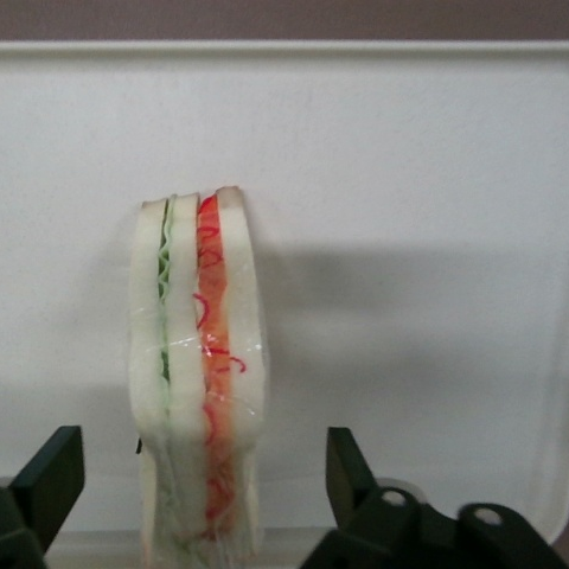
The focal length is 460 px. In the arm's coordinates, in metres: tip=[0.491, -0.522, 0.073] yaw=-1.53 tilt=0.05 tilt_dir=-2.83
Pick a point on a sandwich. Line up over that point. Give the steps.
Sandwich: pixel (198, 379)
Going straight down, the gripper lands at: (208, 437)
Error right in the picture ≈ -0.002 m
Error up in the picture ≈ 0.027 m
Picture right, in the arm's axes = (cos(yaw), sin(yaw)) = (cos(-1.53), sin(-1.53)) = (0.041, -0.999)
Picture up, in the arm's axes = (-sin(yaw), cos(yaw)) = (0.999, 0.041)
Move = error right × picture right + error up × picture up = -0.002 × (0.041, -0.999) + 0.027 × (0.999, 0.041) = (0.027, 0.003) m
Target = tip + move = (0.491, -0.522) + (0.027, 0.003) = (0.518, -0.519) m
Distance to move = √(0.027² + 0.003²) = 0.027 m
Lined up before moving (within 0.02 m)? 0.027 ≥ 0.02, so no
